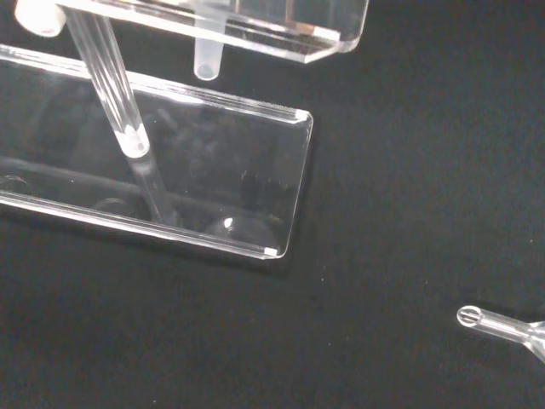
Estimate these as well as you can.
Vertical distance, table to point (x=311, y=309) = 0mm
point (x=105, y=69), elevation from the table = 87mm
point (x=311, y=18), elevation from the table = 176mm
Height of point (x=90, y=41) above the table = 105mm
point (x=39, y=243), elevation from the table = 0mm
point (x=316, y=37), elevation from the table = 175mm
